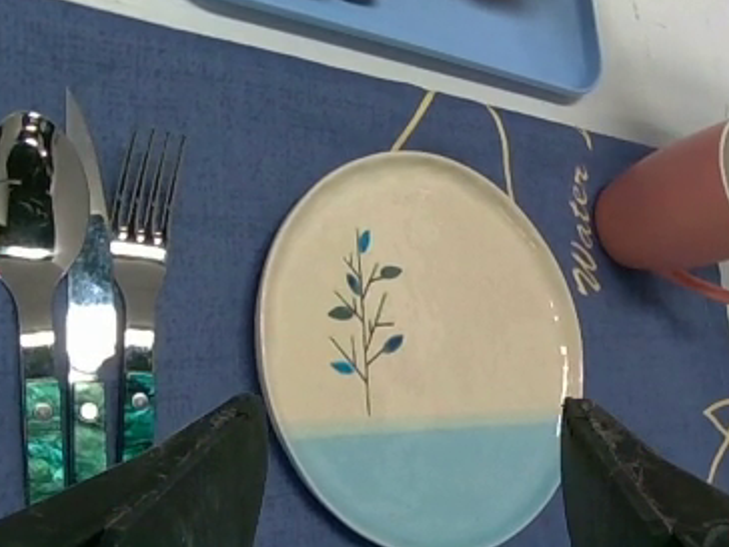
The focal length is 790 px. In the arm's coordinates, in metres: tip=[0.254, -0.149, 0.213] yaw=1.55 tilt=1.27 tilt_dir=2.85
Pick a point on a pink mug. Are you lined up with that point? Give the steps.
Pink mug: pixel (707, 209)
Where the gripper would land, going straight down: (90, 479)
Offset right in the picture ≈ 0.291 m
Offset up in the picture ≈ 0.164 m
Picture right, in the arm's axes = (cos(yaw), sin(yaw)) = (cos(1.55), sin(1.55)) = (0.021, 1.000)
Picture up, in the arm's axes = (-sin(yaw), cos(yaw)) = (-1.000, 0.021)
Move = offset right * picture right + offset up * picture up = 0.291 * (0.021, 1.000) + 0.164 * (-1.000, 0.021) = (-0.158, 0.294) m
Goal = tip + move = (0.254, -0.149) + (-0.158, 0.294) = (0.096, 0.145) m
Distance to move = sqrt((-0.158)^2 + 0.294^2) = 0.334 m
Lined up (within 0.02 m)? 0.334 >= 0.02, so no
